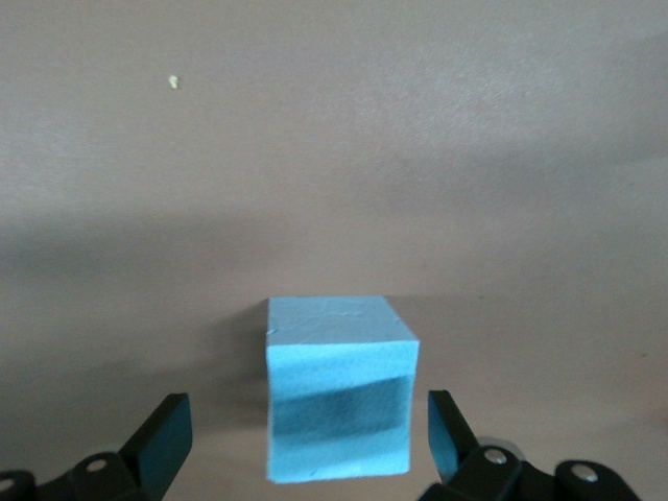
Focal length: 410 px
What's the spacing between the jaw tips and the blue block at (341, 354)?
30 mm
